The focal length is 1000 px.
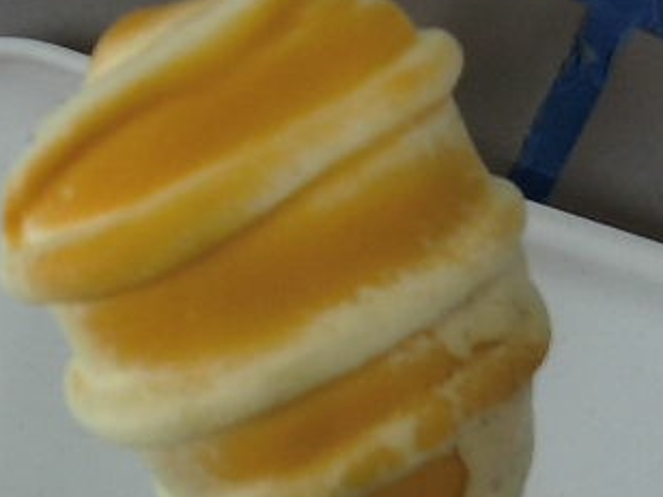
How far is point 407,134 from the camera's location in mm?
131

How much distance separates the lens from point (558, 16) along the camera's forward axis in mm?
205

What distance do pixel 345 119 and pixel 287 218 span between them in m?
0.015

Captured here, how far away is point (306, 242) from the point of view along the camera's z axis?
0.420 ft

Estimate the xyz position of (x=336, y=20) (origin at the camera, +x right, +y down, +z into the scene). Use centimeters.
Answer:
(0.1, -3.0, 13.2)

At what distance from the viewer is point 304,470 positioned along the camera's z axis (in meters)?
0.129

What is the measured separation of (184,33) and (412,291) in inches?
1.77

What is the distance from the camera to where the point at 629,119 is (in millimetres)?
210

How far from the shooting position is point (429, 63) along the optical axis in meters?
0.132

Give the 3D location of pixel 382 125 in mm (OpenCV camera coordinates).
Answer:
(6, -16, 129)

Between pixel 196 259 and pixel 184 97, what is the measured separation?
0.069 feet

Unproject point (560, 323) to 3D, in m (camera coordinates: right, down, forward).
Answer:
(0.049, 0.016, 0.219)

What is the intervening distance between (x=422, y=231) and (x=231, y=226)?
2.5 cm

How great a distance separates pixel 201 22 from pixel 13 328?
116 mm

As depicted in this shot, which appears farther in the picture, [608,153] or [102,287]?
[608,153]

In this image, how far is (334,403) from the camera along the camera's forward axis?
0.129m

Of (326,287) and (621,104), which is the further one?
(621,104)

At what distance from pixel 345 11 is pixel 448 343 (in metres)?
0.046

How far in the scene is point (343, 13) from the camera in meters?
0.132

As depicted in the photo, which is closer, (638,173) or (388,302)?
(388,302)

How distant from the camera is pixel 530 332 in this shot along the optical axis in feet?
0.453
